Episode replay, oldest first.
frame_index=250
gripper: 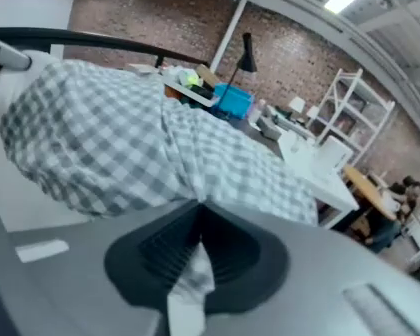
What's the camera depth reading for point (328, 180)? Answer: 34 inches
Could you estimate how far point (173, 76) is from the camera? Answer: 28 inches
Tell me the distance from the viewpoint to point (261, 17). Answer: 70 inches
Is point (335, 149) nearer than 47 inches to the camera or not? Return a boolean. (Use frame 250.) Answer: true
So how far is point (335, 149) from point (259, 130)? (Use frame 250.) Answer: 20 inches
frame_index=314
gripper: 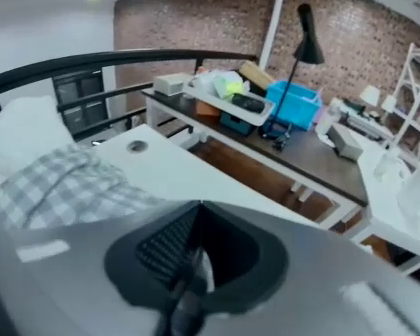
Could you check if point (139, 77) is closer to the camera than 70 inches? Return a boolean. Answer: false
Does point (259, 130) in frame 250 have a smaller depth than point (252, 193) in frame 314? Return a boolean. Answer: false
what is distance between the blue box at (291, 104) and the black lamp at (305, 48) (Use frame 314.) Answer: 13 inches
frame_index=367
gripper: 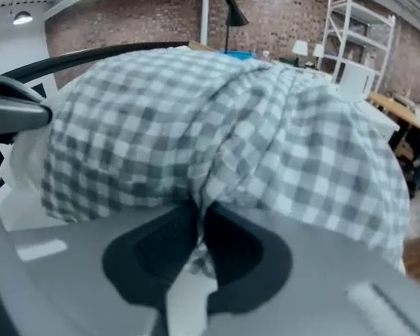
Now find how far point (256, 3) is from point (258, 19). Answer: 11 inches
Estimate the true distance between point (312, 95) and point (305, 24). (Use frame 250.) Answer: 52 inches
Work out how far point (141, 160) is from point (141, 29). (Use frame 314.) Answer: 199 inches
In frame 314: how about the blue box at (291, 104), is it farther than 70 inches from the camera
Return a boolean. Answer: false
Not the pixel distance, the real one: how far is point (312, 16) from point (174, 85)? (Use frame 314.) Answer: 28 inches
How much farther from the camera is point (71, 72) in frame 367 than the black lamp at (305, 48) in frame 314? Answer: 103 inches
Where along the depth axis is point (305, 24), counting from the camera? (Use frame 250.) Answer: 64 inches
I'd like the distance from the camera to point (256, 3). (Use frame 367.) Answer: 59 inches
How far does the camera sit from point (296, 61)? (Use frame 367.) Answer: 62 inches
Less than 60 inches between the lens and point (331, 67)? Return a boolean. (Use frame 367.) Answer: false
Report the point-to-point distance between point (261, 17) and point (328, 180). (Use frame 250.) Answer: 113 inches
